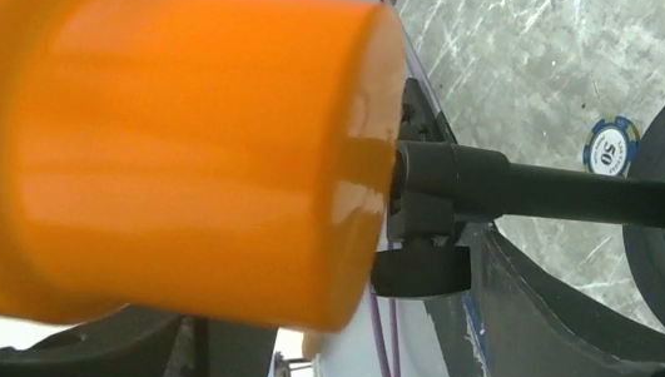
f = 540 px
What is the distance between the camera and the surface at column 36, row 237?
73 mm.

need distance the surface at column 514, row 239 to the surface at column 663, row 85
147 mm.

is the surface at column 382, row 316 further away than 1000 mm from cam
No.

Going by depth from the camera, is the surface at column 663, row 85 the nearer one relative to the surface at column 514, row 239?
Yes.

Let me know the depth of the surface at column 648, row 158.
225 mm.

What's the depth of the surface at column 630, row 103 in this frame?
256 mm.

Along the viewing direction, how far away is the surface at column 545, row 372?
75 mm.

